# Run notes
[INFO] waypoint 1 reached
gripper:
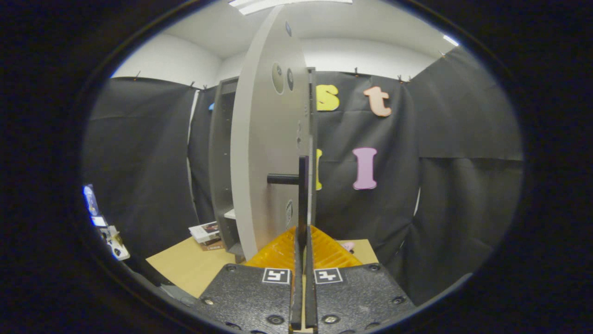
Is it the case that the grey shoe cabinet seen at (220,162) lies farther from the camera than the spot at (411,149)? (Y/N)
N

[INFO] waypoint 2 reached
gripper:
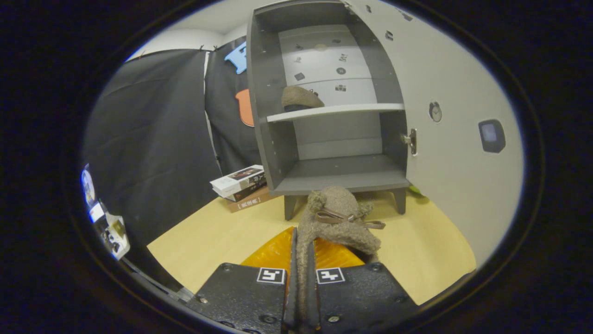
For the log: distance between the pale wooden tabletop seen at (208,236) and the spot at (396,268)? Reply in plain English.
47.7 centimeters or so.

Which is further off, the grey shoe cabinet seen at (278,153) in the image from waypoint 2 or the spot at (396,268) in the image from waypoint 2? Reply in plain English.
Probably the grey shoe cabinet seen at (278,153) in the image from waypoint 2.

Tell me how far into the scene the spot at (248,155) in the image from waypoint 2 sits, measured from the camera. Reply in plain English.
Its depth is about 89.8 centimeters.

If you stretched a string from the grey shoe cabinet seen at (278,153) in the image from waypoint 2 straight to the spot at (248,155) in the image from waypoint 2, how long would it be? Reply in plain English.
~58.0 centimeters

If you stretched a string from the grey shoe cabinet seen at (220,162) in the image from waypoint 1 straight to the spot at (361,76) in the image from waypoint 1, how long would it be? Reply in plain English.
Close to 119.6 centimeters.

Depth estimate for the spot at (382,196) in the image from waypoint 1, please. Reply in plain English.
That's 99.0 centimeters.

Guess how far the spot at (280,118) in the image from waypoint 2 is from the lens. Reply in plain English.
Depth: 32.6 centimeters.

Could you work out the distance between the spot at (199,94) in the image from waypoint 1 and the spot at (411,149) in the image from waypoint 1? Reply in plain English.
It's about 190.5 centimeters.

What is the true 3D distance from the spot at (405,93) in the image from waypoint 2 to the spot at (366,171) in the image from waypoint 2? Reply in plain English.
Estimated: 24.2 centimeters.

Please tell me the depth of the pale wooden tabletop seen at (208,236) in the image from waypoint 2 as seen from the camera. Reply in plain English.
35.0 centimeters, roughly.

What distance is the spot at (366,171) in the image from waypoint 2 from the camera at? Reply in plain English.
Somewhere near 36.5 centimeters.

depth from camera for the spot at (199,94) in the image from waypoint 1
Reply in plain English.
Its depth is about 101.6 centimeters.

